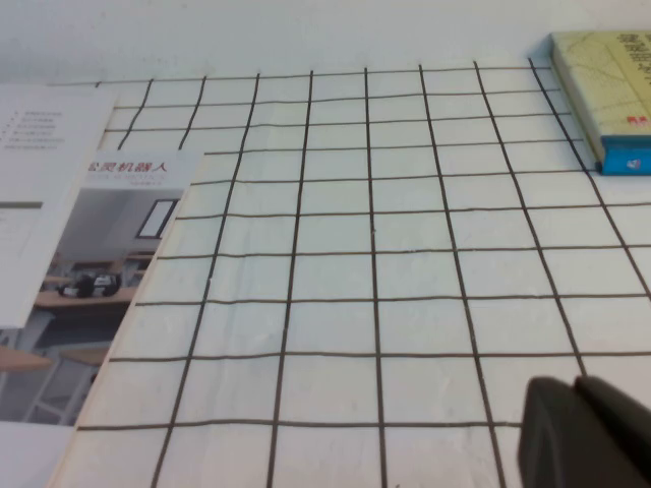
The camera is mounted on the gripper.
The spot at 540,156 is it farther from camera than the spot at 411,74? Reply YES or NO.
NO.
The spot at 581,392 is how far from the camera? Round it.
11 centimetres or so.
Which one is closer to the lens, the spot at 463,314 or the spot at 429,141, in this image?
The spot at 463,314 is in front.
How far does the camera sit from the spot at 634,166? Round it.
Depth: 41 centimetres.
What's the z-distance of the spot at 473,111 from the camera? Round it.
Roughly 49 centimetres.
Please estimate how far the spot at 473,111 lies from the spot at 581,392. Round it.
It's about 42 centimetres.
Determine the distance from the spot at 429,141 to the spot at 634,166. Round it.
Estimated: 14 centimetres.
